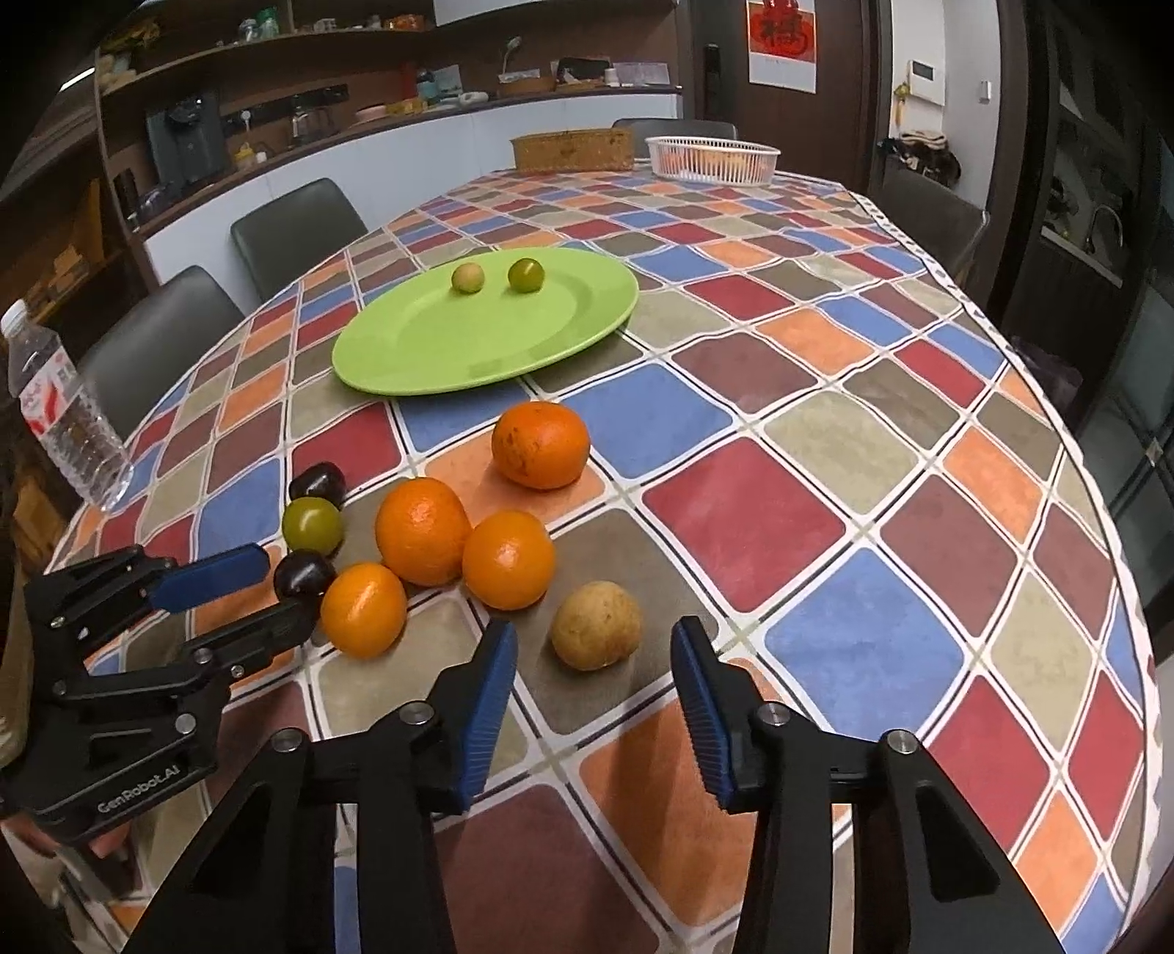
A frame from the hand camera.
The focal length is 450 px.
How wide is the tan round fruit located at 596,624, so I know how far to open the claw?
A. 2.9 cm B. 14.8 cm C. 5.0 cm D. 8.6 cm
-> A
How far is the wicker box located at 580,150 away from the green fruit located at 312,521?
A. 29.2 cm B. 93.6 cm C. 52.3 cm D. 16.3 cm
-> B
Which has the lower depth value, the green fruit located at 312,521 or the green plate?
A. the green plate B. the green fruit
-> B
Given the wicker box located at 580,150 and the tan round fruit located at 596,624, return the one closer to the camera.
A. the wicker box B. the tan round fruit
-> B
